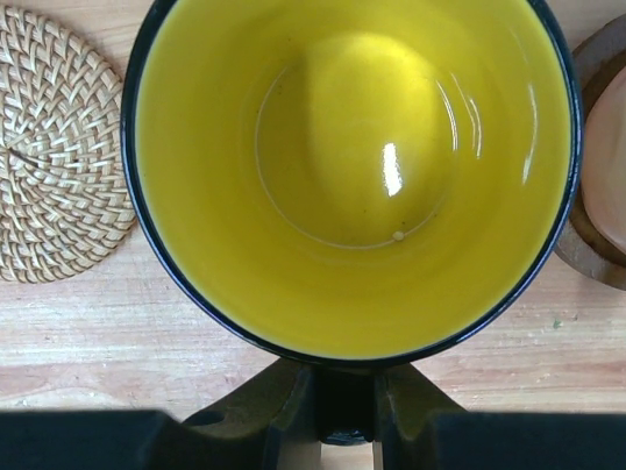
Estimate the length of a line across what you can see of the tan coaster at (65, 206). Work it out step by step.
Physical size ~ 9.0 cm
Edges: (67, 30), (67, 277)
Size in the image = 277 - 30 = 247 px
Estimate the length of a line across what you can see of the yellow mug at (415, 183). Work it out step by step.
Physical size ~ 8.7 cm
Edges: (128, 183), (576, 183)
Size in the image = 576 - 128 = 448 px
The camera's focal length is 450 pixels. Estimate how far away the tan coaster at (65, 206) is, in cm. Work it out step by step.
Distance = focal length * physical size / size in the image = 450 * 9.0 / 247 = 16.4 cm
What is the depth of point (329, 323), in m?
0.101
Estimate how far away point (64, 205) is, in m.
0.170
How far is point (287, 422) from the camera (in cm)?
7.0
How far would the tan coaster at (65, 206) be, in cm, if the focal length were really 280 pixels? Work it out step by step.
Distance = focal length * physical size / size in the image = 280 * 9.0 / 247 = 10.2 cm
